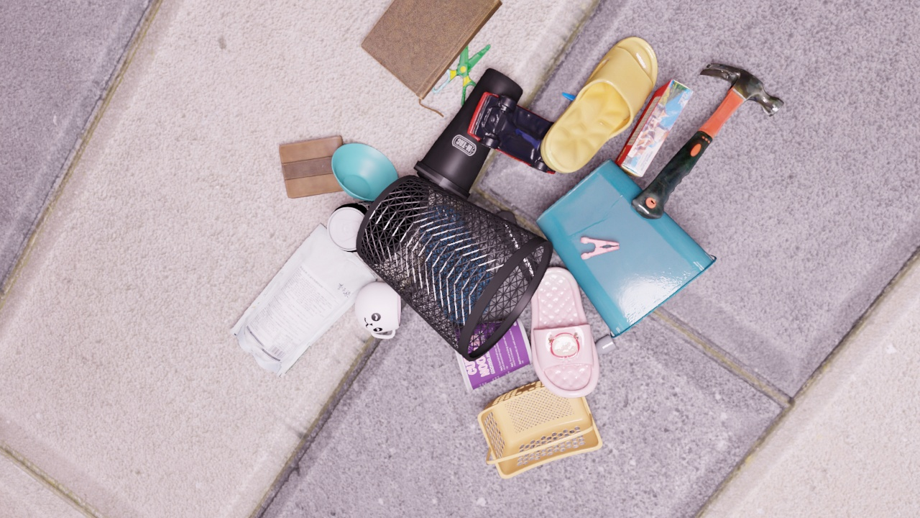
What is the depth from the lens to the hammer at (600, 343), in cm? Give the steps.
Edges: (506, 210), (610, 352)
Physical span parallel to the image plane ~ 30.8 cm
Span in pixels = sqrt((610 - 506)**2 + (352 - 210)**2) = 176 px
Focal length ~ 660 px
Depth = focal length * physical span / span in pixels = 660 * 30.8 / 176 = 115.5 cm
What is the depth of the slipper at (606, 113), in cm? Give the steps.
Edges: (650, 45), (555, 172)
Physical span parallel to the image plane ~ 25.0 cm
Span in pixels = sqrt((650 - 555)**2 + (172 - 45)**2) = 159 px
Depth = focal length * physical span / span in pixels = 660 * 25.0 / 159 = 103.8 cm
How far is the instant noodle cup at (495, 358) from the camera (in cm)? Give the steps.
Edges: (460, 371), (528, 340)
Physical span parallel to the image plane ~ 13.1 cm
Span in pixels = sqrt((528 - 460)**2 + (371 - 340)**2) = 75 px
Depth = focal length * physical span / span in pixels = 660 * 13.1 / 75 = 115.3 cm
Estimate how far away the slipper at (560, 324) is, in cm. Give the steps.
Edges: (547, 268), (585, 396)
Physical span parallel to the image plane ~ 22.0 cm
Span in pixels = sqrt((585 - 547)**2 + (396 - 268)**2) = 134 px
Depth = focal length * physical span / span in pixels = 660 * 22.0 / 134 = 108.4 cm
